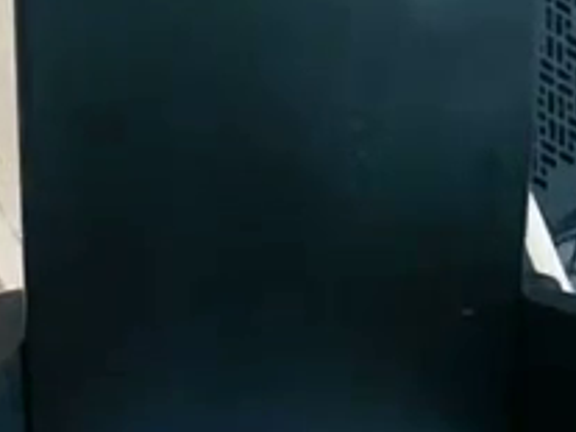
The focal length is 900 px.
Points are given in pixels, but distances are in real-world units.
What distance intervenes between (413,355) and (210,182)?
0.027m

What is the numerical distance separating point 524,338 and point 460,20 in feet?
0.109

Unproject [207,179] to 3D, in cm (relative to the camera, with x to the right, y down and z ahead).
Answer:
(-0.8, -0.3, 8.5)

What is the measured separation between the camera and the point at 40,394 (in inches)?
3.38

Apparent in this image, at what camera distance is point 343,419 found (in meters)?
0.093

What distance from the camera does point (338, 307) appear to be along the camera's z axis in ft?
0.295

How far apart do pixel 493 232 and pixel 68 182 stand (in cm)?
4.1

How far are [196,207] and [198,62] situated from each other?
1.4 cm

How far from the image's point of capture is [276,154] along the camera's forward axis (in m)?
0.085

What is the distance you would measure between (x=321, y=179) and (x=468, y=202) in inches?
0.57

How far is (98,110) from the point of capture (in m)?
0.082

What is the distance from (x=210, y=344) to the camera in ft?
0.291

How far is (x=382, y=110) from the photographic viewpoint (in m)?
0.086

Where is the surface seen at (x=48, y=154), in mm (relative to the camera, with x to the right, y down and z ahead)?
(-23, -6, 83)

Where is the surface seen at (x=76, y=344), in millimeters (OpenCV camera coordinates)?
(-21, 12, 87)

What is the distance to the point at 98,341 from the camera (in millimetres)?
87

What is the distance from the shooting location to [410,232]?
0.293ft
